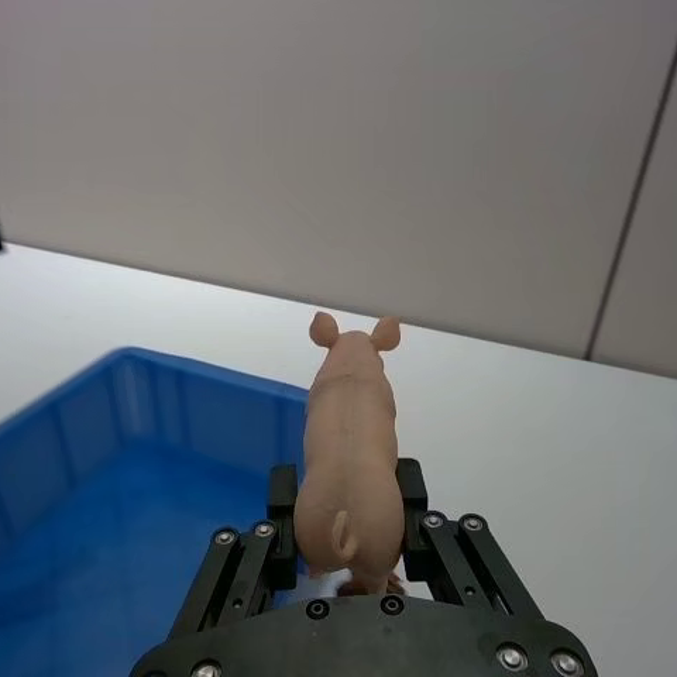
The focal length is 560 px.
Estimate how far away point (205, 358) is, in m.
0.506
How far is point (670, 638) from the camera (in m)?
0.286
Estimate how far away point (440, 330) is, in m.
0.578
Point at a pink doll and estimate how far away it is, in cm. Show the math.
Position in the image: (351, 425)
Edges: (305, 452), (397, 452)
Span in the image = 397 - 305 = 92 px
Physical span ~ 2.5 cm
Depth = focal length * physical span / span in the image = 560 * 2.5 / 92 = 15.2 cm
